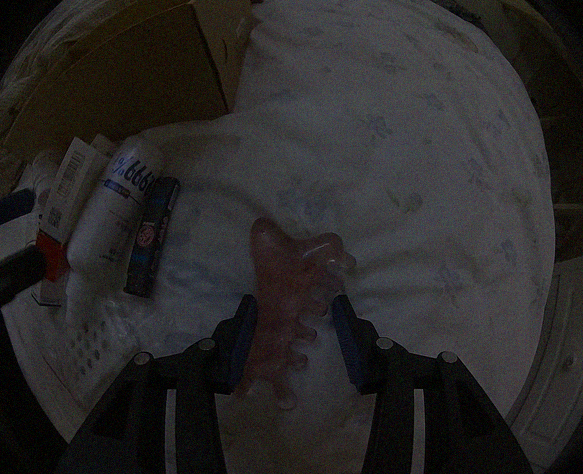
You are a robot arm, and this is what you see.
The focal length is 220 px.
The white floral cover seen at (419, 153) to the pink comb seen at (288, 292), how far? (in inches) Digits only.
5.1
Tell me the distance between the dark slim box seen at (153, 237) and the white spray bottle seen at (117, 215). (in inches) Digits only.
1.1
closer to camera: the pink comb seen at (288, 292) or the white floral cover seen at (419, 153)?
pink comb
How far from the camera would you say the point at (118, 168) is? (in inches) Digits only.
4.0
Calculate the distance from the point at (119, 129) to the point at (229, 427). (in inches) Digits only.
9.1
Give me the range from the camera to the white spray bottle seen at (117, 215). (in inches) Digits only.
4.0
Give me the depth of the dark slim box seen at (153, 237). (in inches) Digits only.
4.5
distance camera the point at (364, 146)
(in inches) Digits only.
5.3
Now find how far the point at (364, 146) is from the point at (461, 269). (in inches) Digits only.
4.0
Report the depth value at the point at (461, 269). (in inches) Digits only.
4.4
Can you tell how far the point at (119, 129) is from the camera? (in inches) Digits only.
5.0
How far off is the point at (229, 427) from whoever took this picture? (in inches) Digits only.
3.7
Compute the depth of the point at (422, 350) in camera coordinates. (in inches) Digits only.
4.0
